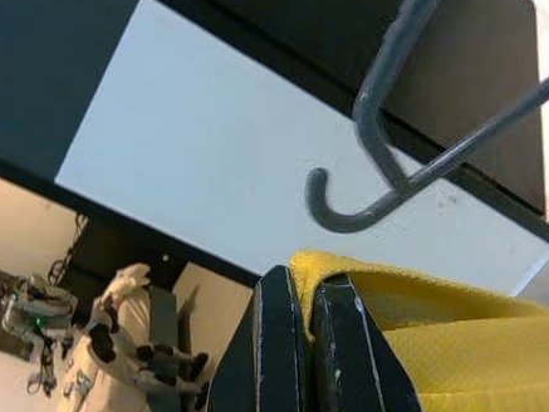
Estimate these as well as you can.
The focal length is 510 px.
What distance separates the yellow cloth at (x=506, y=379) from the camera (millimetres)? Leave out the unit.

110

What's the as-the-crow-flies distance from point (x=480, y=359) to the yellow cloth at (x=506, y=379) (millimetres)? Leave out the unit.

7

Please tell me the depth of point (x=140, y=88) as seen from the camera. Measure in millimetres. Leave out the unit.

859

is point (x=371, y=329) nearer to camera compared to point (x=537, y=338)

Yes.

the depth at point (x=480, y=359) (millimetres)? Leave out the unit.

111

